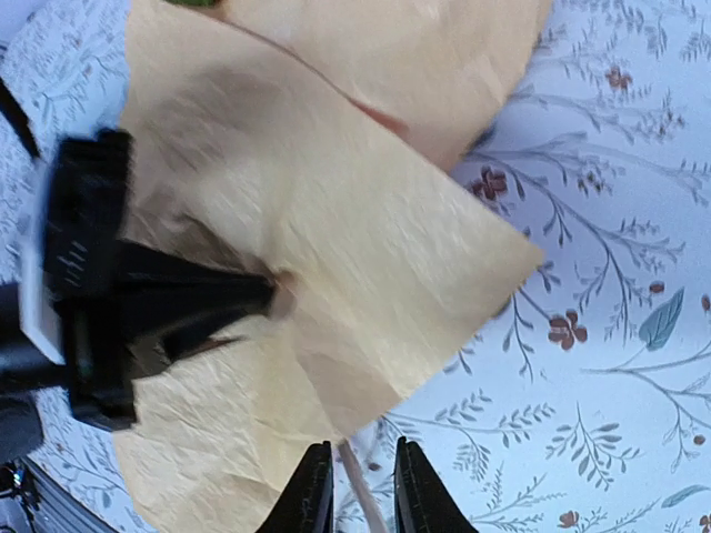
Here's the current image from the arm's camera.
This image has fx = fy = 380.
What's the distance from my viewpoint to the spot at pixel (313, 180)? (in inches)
Estimated at 6.7 in.

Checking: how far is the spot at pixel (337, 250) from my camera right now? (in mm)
171 mm from the camera.

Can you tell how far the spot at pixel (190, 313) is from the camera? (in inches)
About 6.1 in from the camera.

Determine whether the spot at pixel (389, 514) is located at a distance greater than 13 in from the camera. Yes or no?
No.

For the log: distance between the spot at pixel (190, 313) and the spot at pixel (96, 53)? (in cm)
Roughly 33.1 cm.

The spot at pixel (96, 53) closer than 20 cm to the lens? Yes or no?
No.

